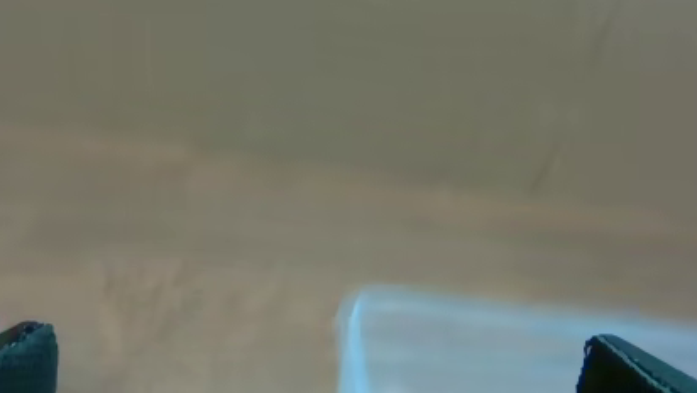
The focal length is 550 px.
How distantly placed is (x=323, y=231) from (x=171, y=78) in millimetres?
239

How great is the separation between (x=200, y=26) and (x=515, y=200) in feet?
1.37

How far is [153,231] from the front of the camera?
47.1 cm

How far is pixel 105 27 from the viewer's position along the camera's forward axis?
1.797 ft

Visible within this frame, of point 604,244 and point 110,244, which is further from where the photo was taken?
point 604,244

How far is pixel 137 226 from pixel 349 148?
0.27 metres

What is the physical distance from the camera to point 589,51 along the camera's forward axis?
2.039 ft

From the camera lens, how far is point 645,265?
610 mm

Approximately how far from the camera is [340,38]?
582 mm

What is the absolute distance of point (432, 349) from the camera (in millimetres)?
327

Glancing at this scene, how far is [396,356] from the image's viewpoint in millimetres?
324

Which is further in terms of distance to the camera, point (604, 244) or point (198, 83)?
point (604, 244)

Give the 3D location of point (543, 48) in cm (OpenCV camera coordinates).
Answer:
(21.7, -16.5, 61.4)

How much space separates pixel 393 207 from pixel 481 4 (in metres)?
0.24

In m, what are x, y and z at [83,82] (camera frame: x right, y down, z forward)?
(-0.289, -0.124, 0.575)

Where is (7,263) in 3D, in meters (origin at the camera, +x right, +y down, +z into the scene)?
(-0.254, 0.050, 0.396)

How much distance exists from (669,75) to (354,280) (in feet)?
1.50

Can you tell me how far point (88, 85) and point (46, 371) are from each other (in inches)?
22.02

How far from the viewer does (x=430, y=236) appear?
1.855 ft

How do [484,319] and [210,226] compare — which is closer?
[484,319]

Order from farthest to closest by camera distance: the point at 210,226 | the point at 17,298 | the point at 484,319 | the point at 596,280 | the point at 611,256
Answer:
the point at 611,256 > the point at 596,280 > the point at 210,226 > the point at 17,298 > the point at 484,319

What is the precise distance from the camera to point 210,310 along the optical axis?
0.40m

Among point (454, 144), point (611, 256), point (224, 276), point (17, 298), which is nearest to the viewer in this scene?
point (17, 298)
